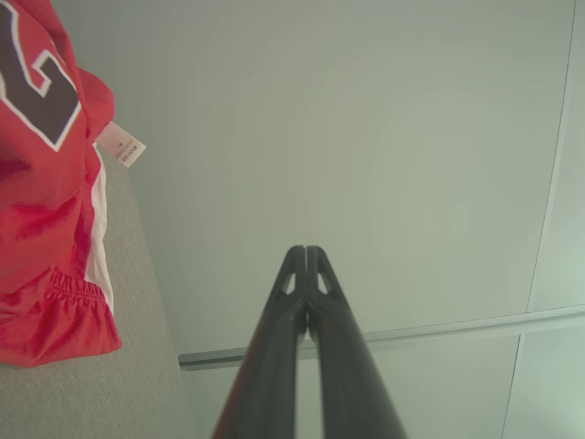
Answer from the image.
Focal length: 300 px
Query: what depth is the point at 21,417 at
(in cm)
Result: Maybe 19 cm.
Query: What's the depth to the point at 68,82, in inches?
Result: Maybe 6 in.
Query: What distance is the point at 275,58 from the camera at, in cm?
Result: About 62 cm from the camera.
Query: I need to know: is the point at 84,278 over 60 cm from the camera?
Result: Nope
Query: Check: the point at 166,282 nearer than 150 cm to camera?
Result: Yep
